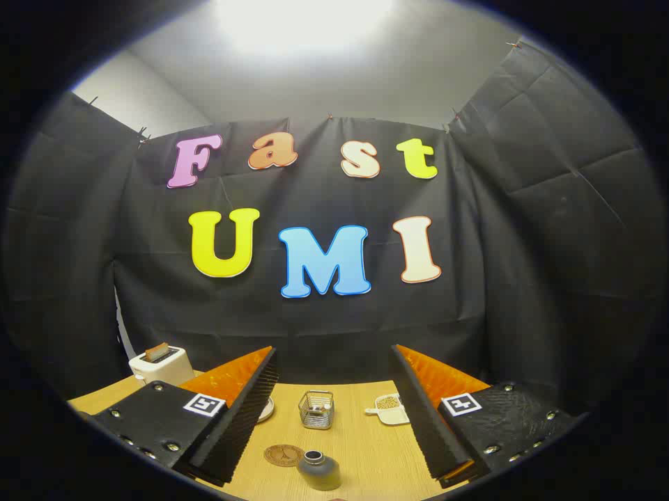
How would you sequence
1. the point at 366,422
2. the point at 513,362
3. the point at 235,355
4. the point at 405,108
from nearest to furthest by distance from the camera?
the point at 366,422
the point at 513,362
the point at 235,355
the point at 405,108

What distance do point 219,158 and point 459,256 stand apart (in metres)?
1.10

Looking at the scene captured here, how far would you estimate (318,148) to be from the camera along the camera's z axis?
0.86 m

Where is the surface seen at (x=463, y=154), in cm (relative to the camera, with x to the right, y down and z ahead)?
(58.4, -50.9, 83.5)

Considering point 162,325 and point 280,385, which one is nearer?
point 280,385

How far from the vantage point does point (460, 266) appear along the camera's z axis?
0.76 meters

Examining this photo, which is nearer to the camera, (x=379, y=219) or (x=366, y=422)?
(x=366, y=422)

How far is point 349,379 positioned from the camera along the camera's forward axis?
2.275ft

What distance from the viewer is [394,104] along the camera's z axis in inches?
46.09

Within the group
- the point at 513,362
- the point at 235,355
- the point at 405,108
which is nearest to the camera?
the point at 513,362

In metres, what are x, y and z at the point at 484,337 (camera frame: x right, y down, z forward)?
(0.594, 0.386, 0.697)

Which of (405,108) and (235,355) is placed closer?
(235,355)

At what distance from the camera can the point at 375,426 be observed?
35.9cm

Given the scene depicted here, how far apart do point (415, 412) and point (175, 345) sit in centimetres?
99.2

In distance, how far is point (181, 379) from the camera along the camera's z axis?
45.3 centimetres

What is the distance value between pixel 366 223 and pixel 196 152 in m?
0.90

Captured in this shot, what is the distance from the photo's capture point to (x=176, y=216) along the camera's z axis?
0.79m

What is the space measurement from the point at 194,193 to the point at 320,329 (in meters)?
0.81

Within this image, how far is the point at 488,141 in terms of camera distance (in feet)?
2.17

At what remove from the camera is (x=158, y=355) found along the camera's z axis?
438 millimetres

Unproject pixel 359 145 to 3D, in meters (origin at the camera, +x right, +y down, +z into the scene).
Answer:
(0.105, -0.507, 0.865)

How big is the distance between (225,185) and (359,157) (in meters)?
0.56

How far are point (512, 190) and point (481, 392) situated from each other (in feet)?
2.72
